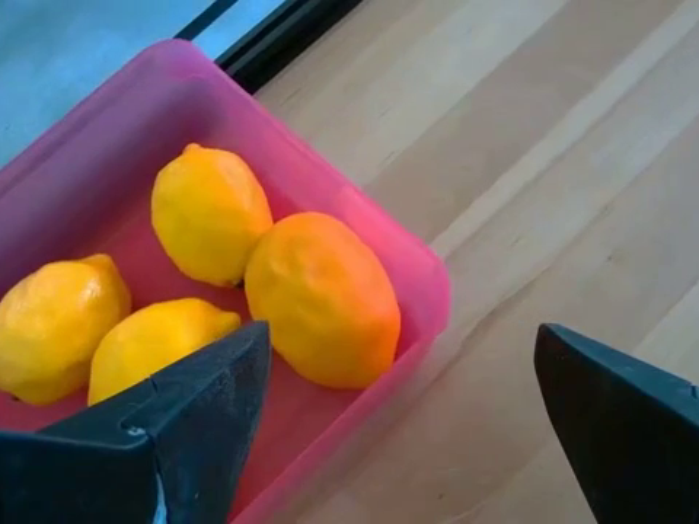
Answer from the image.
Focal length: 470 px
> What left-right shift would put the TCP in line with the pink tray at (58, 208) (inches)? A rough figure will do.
Left 6 in.
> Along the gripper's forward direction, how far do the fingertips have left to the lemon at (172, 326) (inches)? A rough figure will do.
3 in.
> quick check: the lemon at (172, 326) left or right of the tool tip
Left.
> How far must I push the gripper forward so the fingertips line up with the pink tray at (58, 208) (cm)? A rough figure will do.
13 cm.
